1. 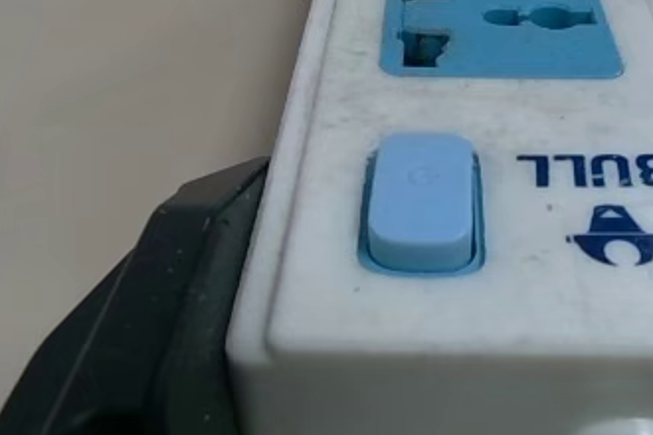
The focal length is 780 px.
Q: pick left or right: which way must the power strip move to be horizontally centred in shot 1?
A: left
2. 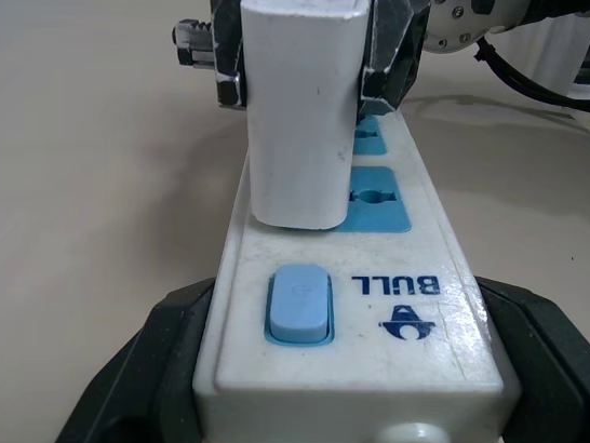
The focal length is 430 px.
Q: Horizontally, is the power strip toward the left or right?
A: right
